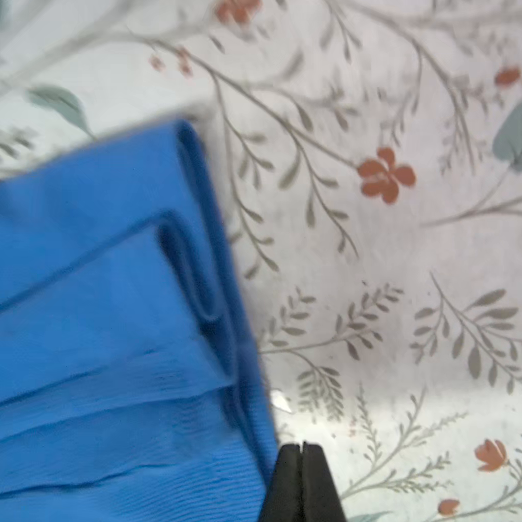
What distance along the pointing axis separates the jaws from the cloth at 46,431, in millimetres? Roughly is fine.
26 millimeters
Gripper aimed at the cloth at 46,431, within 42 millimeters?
no
